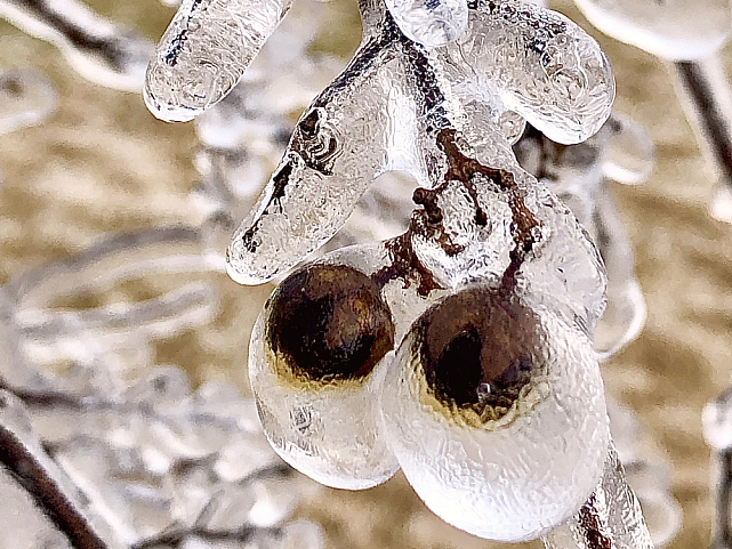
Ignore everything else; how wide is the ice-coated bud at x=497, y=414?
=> 0.5 inches
